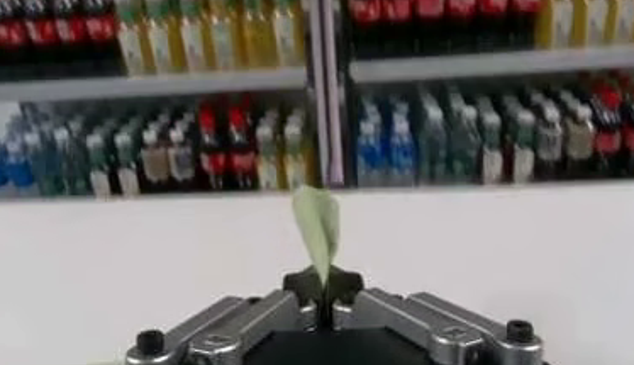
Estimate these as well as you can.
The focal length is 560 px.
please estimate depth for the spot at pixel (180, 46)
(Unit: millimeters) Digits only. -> 1320
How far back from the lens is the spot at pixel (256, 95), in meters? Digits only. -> 1.534
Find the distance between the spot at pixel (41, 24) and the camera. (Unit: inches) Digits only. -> 51.7
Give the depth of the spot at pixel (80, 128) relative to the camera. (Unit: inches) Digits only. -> 58.2
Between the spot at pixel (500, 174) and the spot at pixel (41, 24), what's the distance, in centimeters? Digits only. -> 113.6
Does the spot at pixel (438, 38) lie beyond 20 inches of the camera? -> Yep.
